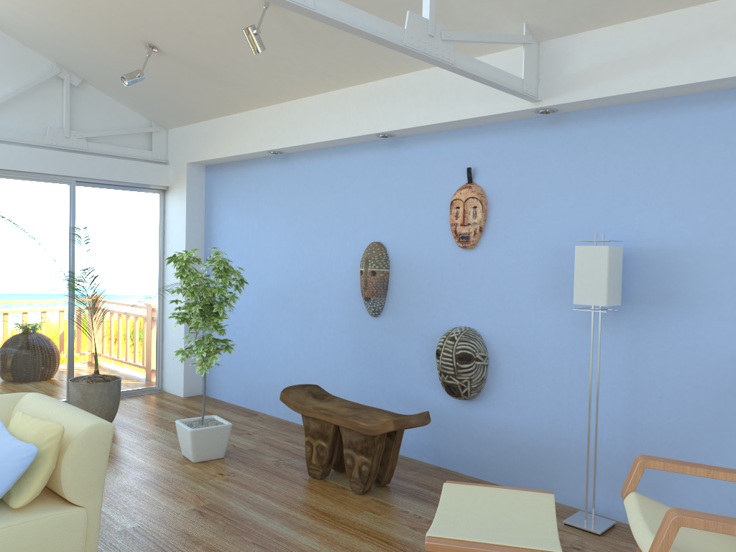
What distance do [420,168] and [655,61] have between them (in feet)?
5.37

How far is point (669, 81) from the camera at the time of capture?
2.99 metres

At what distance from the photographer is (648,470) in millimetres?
3266

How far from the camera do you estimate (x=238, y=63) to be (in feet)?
15.0

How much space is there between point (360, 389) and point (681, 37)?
9.85ft

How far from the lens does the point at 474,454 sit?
400 cm

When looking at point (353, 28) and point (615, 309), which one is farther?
point (615, 309)

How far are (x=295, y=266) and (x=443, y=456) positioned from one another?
1950 millimetres

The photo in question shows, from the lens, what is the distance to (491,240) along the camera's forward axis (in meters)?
3.90

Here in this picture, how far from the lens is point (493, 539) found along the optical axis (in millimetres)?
2163

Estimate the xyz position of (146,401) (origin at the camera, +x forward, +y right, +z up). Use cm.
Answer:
(582, -202, -114)

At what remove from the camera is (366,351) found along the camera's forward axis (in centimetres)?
464

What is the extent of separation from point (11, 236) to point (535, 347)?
4.24m

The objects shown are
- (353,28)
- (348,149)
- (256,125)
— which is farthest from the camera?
(256,125)

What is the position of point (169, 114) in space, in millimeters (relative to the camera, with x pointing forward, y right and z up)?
(5807, -1811, 1470)

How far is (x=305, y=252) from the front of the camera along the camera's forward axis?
16.7 feet

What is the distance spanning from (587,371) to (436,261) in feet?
3.93

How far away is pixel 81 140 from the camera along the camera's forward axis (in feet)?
18.3

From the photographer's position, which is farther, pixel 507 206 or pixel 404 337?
pixel 404 337

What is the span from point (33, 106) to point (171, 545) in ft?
13.2

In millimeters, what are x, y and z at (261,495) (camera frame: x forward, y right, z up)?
(3617, -602, -1246)

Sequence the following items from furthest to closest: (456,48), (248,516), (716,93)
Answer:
(456,48) > (248,516) > (716,93)

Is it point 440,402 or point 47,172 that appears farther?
point 47,172
